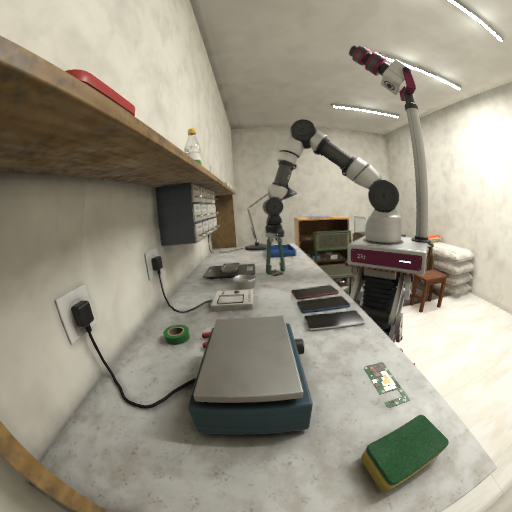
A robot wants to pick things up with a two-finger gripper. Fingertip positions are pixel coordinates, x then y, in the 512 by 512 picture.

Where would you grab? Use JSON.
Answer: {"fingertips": [[160, 339], [194, 332]]}

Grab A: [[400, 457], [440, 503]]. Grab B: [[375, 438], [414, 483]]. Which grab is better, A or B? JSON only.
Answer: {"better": "B", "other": "finger_hits_object"}

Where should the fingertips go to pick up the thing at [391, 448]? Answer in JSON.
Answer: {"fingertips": [[385, 433], [421, 478]]}

